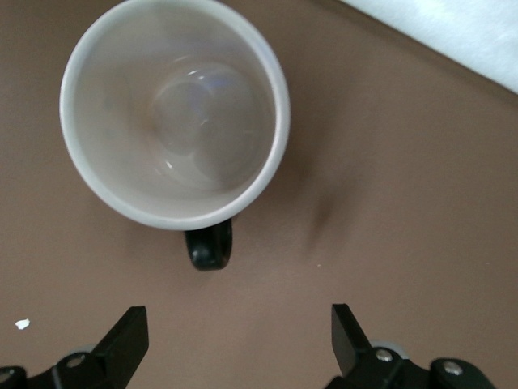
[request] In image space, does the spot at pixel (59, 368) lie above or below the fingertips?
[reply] Below
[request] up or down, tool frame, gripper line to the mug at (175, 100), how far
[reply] Up 11.7 cm
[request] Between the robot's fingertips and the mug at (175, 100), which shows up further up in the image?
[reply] The mug at (175, 100)
